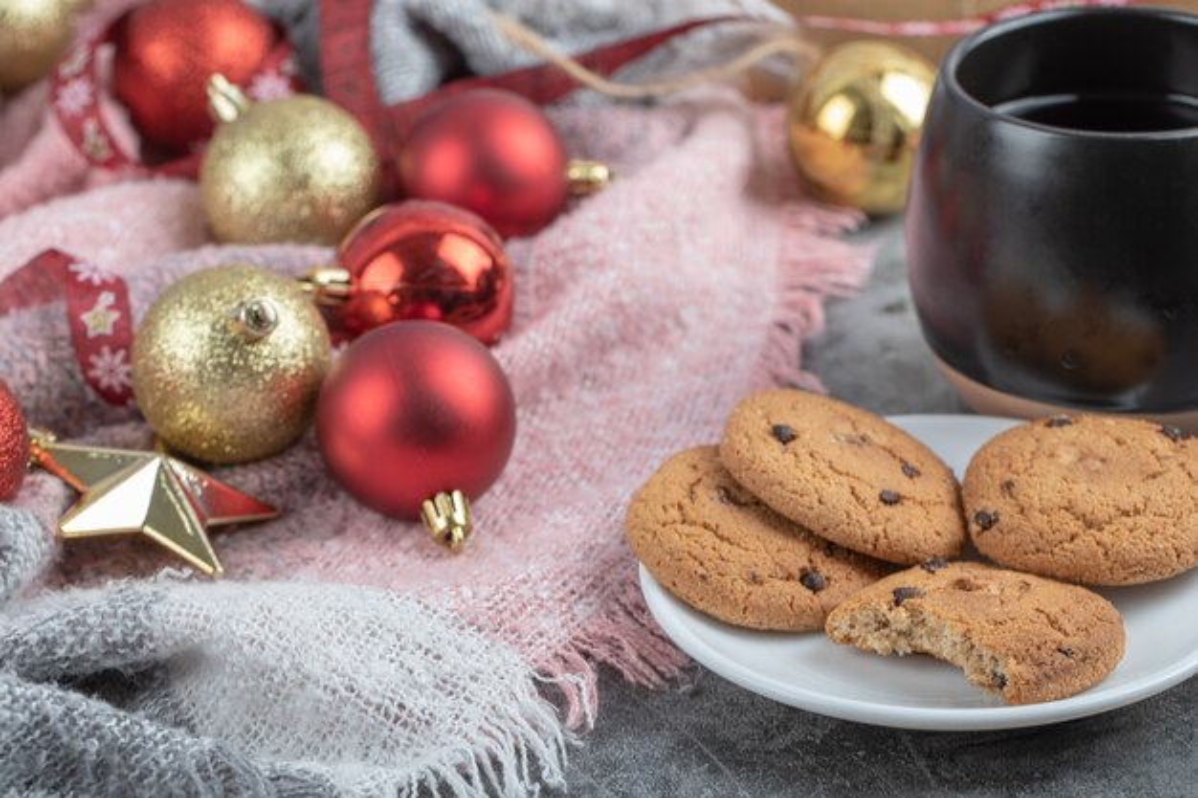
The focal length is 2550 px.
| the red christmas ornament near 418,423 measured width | 0.055 meters |
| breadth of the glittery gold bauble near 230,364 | 0.059 meters |
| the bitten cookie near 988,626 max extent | 0.070 meters |
